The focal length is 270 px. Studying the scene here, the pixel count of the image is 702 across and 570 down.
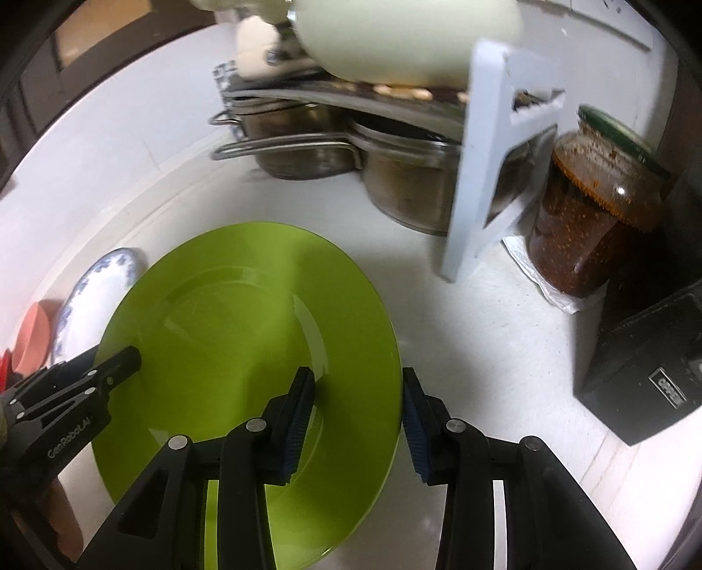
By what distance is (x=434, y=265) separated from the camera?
0.191m

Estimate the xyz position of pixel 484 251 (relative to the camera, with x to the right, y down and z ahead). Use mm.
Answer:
(89, -35, 168)

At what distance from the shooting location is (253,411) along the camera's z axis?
121 millimetres

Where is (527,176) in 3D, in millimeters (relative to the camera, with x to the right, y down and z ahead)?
(143, -104, 173)

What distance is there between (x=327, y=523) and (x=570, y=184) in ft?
0.682

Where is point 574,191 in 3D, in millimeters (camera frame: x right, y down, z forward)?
(131, -65, 110)

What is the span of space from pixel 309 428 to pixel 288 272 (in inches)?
3.11

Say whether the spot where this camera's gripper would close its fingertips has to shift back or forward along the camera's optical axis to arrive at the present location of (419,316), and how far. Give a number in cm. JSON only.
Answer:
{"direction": "forward", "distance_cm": 4.1}

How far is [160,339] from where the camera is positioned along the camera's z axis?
139 mm

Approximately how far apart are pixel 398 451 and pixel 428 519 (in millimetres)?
44

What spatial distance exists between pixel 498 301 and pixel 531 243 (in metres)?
0.063

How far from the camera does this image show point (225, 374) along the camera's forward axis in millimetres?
131

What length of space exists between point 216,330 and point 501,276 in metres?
0.197

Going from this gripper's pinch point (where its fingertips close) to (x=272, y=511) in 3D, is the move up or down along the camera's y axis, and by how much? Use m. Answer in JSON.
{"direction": "down", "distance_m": 0.048}

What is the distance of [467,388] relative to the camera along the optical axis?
142 mm

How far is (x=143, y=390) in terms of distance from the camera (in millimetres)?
122

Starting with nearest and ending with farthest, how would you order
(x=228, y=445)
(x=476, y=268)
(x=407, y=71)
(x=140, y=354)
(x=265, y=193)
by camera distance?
(x=228, y=445)
(x=407, y=71)
(x=140, y=354)
(x=476, y=268)
(x=265, y=193)

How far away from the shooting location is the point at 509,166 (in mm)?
140

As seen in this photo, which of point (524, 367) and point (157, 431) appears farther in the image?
point (524, 367)

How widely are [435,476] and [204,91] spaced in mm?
440

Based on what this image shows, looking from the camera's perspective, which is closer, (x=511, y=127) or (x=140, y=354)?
(x=511, y=127)

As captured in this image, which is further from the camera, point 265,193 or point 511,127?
point 265,193

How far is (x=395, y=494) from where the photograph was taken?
0.114 meters

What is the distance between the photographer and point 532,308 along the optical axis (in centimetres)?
16.3

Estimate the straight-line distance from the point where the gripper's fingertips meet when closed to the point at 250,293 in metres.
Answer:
0.074

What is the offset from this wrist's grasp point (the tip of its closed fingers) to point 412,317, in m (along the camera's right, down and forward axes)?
(0.036, -0.026, 0.042)

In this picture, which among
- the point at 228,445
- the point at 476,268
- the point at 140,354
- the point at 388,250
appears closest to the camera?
the point at 228,445
